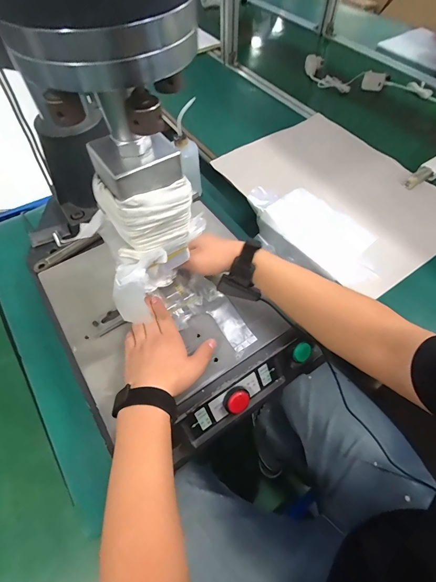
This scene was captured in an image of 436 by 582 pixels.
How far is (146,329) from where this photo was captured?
46.6 centimetres

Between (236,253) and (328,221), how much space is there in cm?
26.7

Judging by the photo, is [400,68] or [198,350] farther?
[400,68]

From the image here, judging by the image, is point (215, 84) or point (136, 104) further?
point (215, 84)

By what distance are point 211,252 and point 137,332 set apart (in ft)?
0.544

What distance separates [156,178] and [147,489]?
31.6cm

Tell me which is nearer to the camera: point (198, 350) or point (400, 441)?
point (198, 350)

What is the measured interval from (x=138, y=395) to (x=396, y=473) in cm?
47.1

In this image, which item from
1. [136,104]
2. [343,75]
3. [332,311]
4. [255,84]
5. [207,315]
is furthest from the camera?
[343,75]

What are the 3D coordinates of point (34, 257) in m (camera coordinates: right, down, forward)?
(-0.357, -0.066, 0.610)

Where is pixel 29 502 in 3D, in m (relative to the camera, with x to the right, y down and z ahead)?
(-0.698, 0.782, 1.160)

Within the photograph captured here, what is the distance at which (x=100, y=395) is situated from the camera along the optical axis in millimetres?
459

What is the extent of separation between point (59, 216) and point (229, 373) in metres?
0.486

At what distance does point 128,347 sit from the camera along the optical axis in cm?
46.5

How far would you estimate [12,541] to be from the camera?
1.137 meters

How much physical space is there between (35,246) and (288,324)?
1.676ft

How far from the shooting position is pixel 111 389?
0.465 meters

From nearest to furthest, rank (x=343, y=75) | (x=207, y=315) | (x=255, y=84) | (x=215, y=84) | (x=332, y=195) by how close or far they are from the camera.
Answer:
(x=207, y=315) → (x=332, y=195) → (x=255, y=84) → (x=215, y=84) → (x=343, y=75)

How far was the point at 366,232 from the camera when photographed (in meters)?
0.610

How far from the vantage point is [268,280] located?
45.8 cm

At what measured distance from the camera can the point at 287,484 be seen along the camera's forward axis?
101.9 centimetres

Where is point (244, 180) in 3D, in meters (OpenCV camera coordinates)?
(0.067, -0.285, 0.806)

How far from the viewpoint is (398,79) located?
103.7cm
